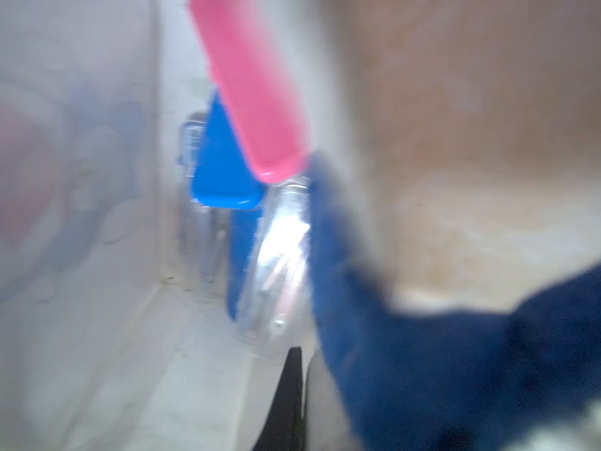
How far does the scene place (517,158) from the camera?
0.404 ft

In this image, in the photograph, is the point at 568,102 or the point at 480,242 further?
the point at 480,242

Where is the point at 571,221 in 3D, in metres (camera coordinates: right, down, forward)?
(0.122, -0.002, 0.114)

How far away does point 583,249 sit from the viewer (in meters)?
0.113

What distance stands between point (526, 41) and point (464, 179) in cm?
6.2

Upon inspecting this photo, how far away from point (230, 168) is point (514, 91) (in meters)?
0.162

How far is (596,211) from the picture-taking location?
108 mm

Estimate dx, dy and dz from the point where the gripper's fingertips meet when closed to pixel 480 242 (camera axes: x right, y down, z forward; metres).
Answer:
(0.099, -0.041, 0.044)

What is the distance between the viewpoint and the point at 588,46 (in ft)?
0.338

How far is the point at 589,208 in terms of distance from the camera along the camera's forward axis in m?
0.109

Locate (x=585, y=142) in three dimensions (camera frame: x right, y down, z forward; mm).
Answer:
(121, -33, 107)

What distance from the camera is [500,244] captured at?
0.134 meters

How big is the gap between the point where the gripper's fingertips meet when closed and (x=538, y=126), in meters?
0.145

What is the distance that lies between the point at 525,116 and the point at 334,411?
0.474ft

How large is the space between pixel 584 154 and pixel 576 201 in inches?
0.74

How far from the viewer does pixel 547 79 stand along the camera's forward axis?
0.369 ft

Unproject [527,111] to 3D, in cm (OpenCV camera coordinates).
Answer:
(10.6, -5.0, 11.8)

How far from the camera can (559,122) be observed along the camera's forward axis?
0.367 feet

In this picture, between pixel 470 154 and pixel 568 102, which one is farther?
pixel 470 154

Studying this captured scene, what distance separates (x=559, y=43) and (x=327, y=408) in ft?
0.534

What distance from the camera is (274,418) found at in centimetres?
6.5

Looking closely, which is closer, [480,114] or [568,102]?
[568,102]
